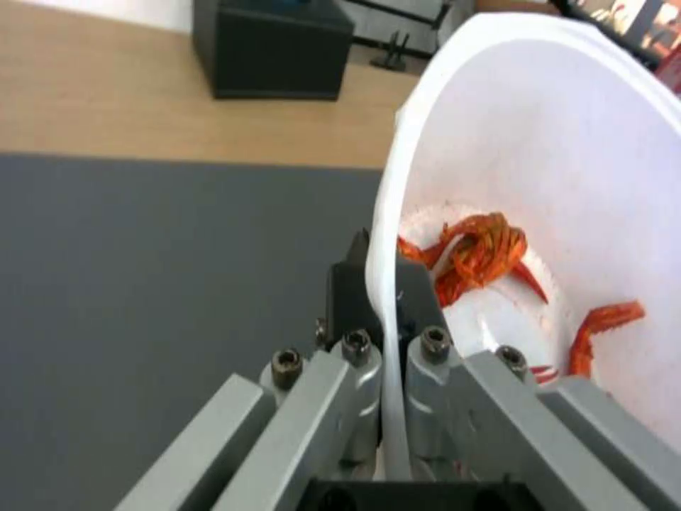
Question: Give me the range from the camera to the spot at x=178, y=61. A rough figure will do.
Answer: 50 centimetres

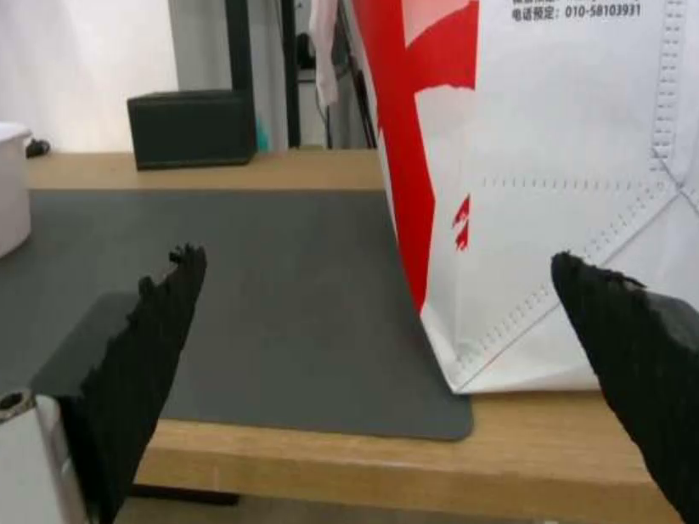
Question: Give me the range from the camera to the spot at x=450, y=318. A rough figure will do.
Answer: 27 centimetres

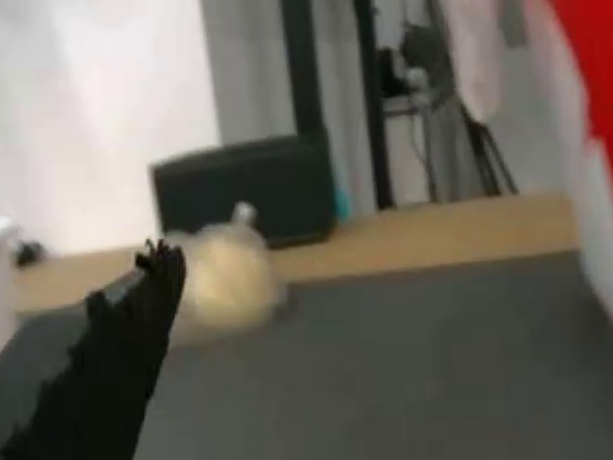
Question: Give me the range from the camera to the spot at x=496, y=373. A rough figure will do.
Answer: 39 centimetres

